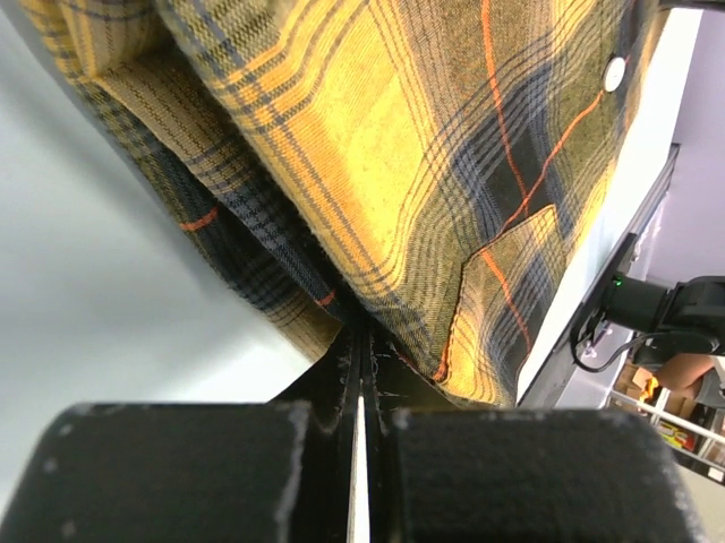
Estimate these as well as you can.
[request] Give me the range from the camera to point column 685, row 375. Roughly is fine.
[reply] ~0.49 m.
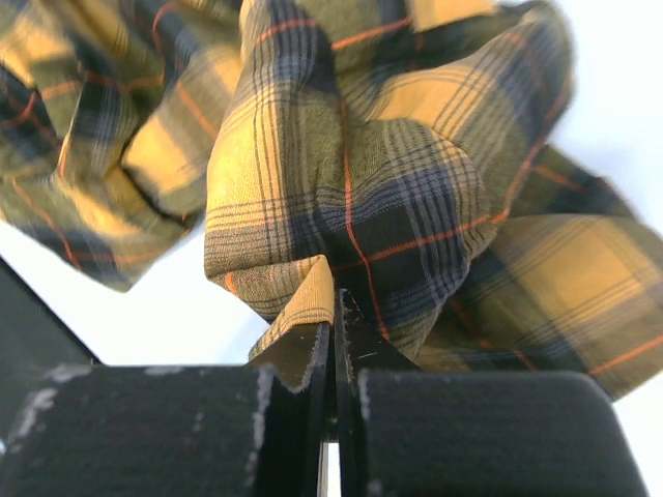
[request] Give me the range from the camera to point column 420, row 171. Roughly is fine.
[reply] ~0.16 m.
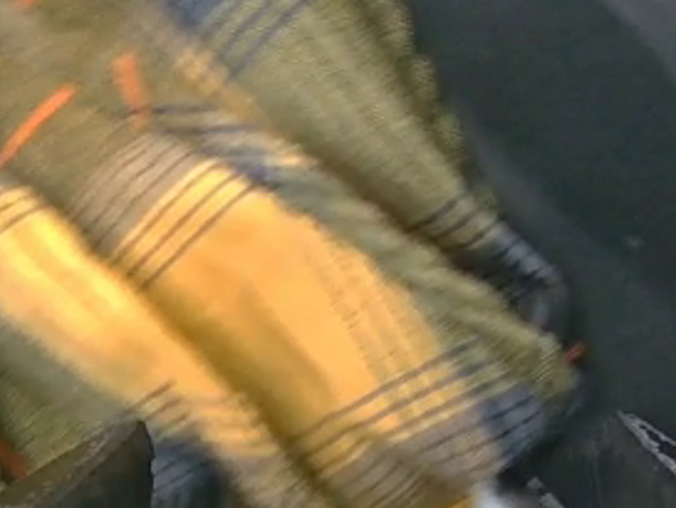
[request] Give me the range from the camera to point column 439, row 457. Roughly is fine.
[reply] ~0.14 m.
